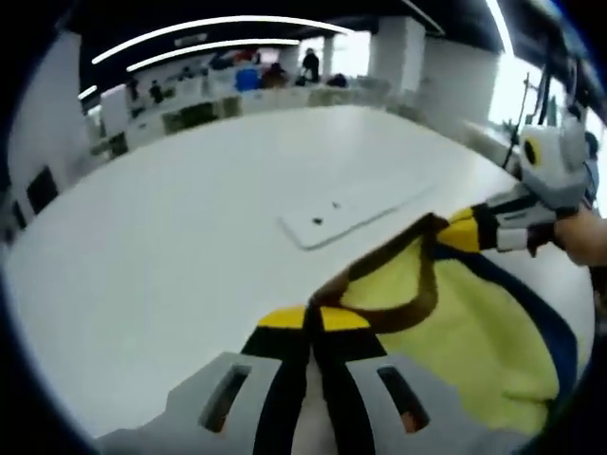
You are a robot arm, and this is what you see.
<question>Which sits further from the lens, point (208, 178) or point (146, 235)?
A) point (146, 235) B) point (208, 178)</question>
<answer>B)</answer>
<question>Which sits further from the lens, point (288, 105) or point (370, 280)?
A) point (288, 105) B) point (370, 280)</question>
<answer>A)</answer>
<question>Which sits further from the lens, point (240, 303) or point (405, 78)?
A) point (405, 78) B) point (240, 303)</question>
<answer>A)</answer>
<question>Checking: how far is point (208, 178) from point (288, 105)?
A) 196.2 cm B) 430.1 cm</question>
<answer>A)</answer>
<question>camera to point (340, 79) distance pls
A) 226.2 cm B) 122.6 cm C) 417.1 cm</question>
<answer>A)</answer>
